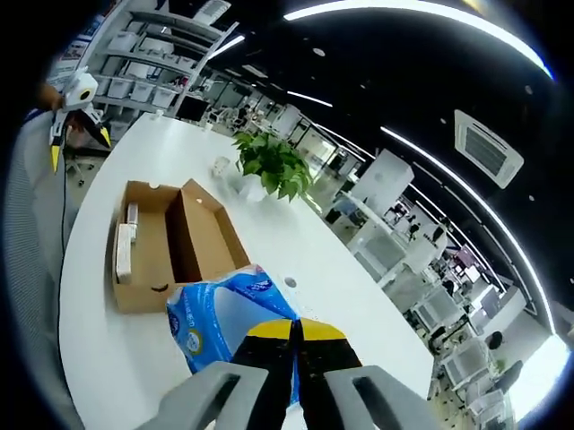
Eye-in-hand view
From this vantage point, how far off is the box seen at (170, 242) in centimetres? 38.2 centimeters.
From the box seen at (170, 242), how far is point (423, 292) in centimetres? 296.4 centimeters.
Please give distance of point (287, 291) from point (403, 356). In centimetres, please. 54.9 centimeters.
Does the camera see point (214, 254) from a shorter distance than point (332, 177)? Yes.
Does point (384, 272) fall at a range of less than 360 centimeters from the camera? Yes.
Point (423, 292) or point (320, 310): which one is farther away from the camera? Point (423, 292).
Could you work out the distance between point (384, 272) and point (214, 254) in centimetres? 171.8 centimeters.
